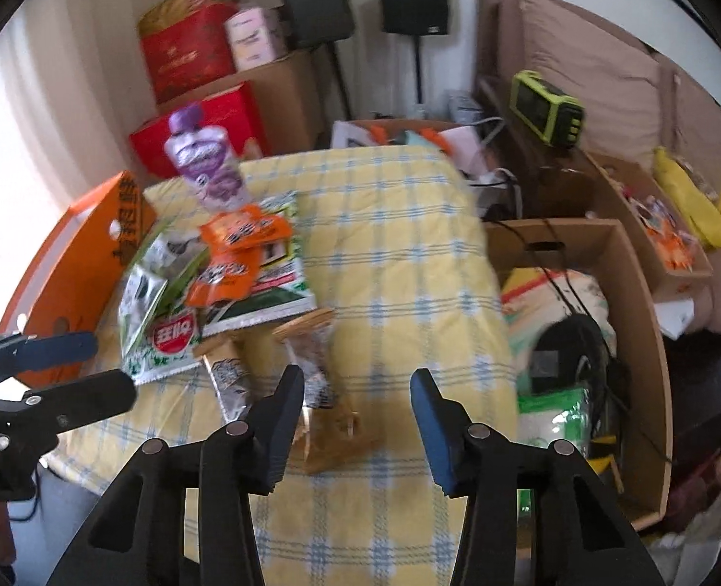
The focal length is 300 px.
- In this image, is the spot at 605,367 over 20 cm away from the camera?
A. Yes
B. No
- A. Yes
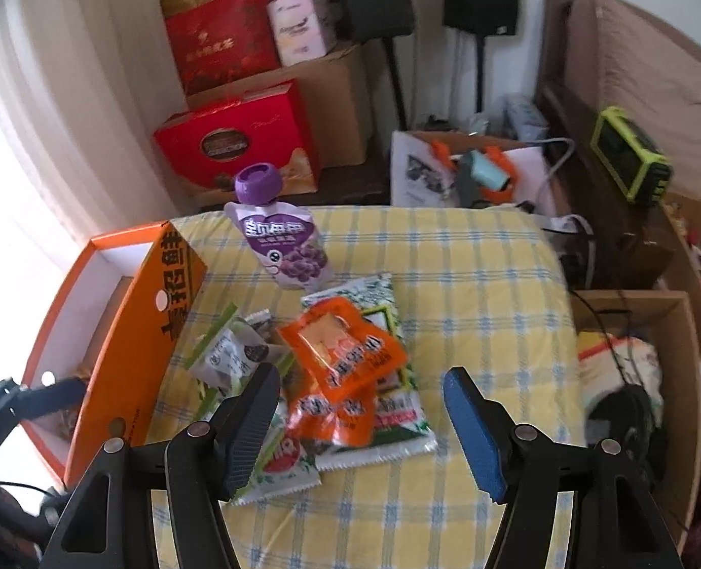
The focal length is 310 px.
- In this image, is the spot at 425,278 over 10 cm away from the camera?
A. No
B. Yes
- B. Yes
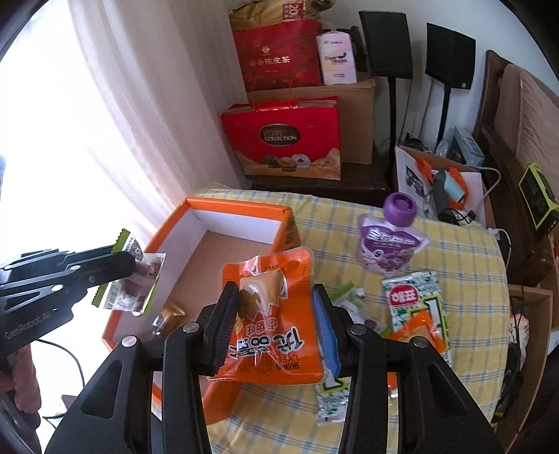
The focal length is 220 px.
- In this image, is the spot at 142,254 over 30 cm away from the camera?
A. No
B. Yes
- A. No
